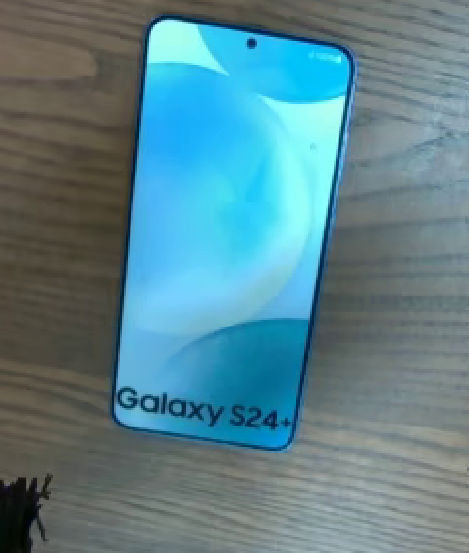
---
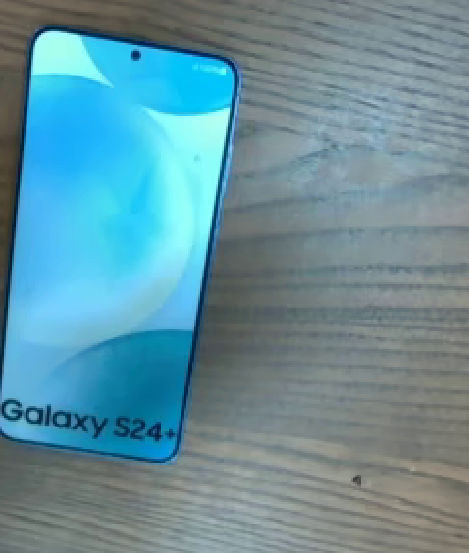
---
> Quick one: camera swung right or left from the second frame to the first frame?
left
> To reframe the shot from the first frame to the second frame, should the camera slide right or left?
right
